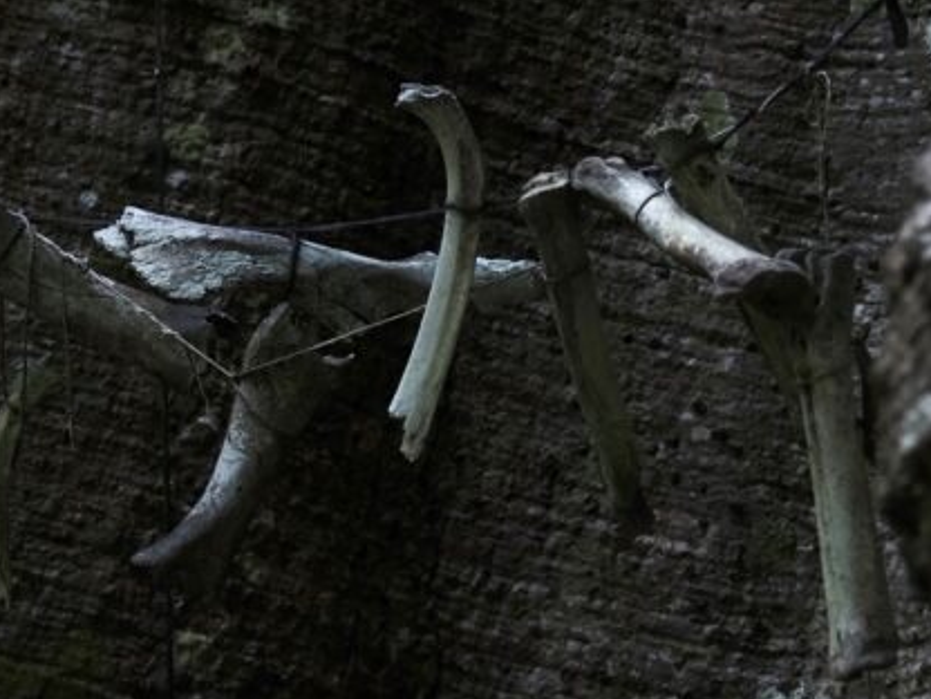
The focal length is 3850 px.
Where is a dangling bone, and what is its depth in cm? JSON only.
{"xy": [795, 364], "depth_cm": 169.7}
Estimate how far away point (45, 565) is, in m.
2.06
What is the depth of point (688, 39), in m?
2.14
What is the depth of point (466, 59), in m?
2.15
